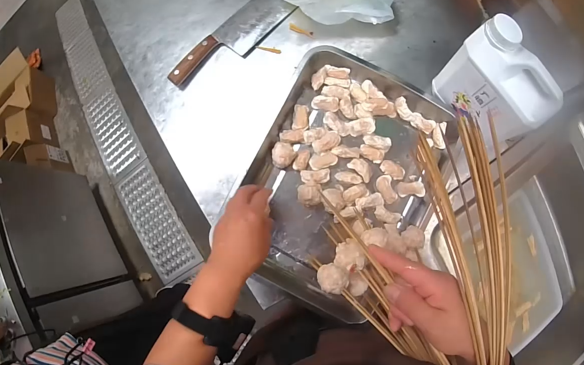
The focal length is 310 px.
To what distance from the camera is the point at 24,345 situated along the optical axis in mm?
527

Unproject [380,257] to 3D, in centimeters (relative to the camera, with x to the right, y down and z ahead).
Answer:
(8.5, 6.9, 28.0)

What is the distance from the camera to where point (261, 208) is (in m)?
0.414

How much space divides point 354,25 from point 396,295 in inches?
20.07

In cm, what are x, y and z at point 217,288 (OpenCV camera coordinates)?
(-8.6, 12.1, 33.6)

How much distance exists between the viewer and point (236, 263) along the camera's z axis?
1.170 ft

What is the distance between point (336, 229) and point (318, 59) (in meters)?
0.293

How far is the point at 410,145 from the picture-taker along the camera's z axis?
0.511m

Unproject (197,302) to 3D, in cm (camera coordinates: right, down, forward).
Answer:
(-11.0, 13.7, 32.8)

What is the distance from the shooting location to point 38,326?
628 millimetres

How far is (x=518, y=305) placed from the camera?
24.62 inches

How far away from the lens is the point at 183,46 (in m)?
0.558

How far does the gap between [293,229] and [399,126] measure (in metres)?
0.259

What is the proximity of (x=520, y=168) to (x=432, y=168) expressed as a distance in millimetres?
430

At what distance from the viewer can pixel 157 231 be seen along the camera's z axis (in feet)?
4.728

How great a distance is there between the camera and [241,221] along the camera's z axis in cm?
38.4

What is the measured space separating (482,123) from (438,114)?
92mm
